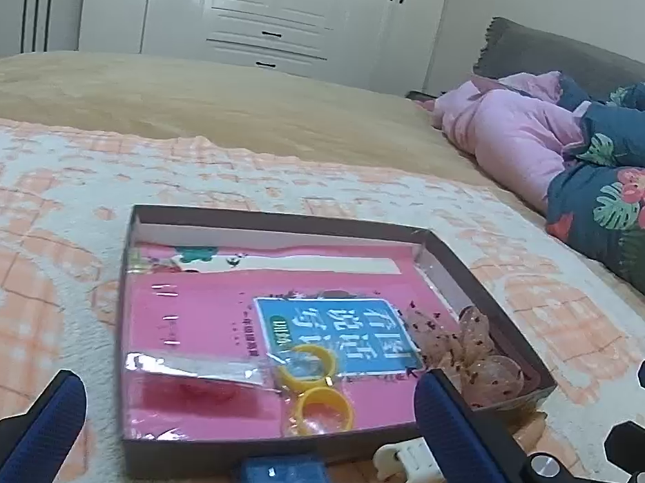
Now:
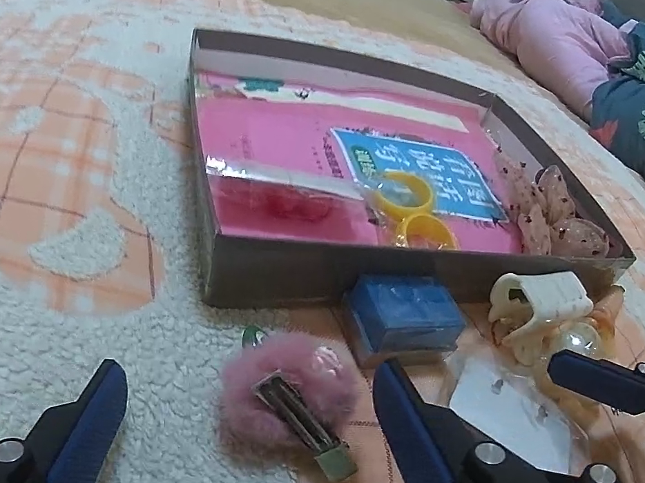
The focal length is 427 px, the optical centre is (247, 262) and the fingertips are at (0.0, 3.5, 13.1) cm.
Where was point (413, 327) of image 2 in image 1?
out of view
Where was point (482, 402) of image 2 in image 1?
out of view
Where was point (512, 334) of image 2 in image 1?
out of view
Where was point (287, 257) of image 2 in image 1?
[182, 449]
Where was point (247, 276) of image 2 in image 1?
[154, 460]
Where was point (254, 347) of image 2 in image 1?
out of view
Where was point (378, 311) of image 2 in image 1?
out of view
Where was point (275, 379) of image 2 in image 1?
out of view
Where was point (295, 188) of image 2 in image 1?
[201, 378]
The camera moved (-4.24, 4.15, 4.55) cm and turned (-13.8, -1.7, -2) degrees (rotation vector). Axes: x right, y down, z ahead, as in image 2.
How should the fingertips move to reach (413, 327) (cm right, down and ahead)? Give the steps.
Match in image 1: out of view, so can't triangulate
Estimated depth ≈ 14.7 cm
Right of the camera ≈ 6.1 cm
Down from the camera ≈ 2.4 cm
Offset = (right, down, depth) − fingertips = (6.1, 2.4, 14.7) − (0.0, 3.5, 13.1) = (6.1, -1.1, 1.6) cm
If I closed now, would that point be between the fingertips? no
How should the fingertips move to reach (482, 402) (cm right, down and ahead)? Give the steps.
Match in image 1: out of view, so can't triangulate
Estimated depth ≈ 14.2 cm
Right of the camera ≈ 9.2 cm
Down from the camera ≈ 5.5 cm
Offset = (right, down, depth) − fingertips = (9.2, 5.5, 14.2) − (0.0, 3.5, 13.1) = (9.2, 2.0, 1.1) cm
If I closed now, would that point be between the fingertips? no
